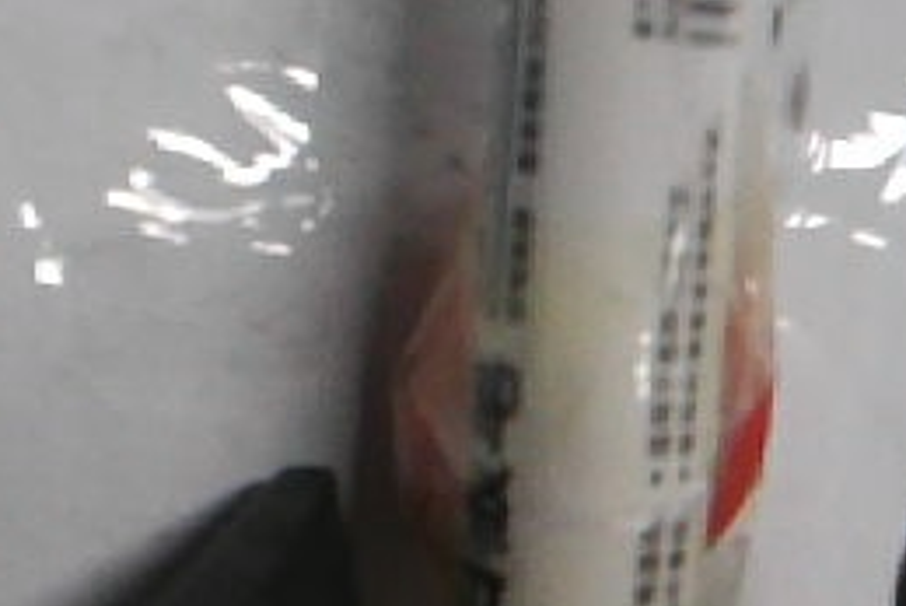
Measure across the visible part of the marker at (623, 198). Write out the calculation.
Real size ≈ 1.5 cm
Edge pixels: (491, 189), (732, 206)
Apparent size = √((732 − 491)² + (206 − 189)²) = 242 px
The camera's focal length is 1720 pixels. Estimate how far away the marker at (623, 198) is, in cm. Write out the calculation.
Depth = focal length × real size ÷ apparent size = 1720 × 1.5 ÷ 242 = 10.7 cm
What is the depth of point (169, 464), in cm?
12.1
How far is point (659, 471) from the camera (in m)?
0.107
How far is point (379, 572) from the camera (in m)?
0.129
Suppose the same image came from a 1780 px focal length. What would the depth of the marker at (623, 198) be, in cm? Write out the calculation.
Depth = focal length × real size ÷ apparent size = 1780 × 1.5 ÷ 242 = 11.0 cm
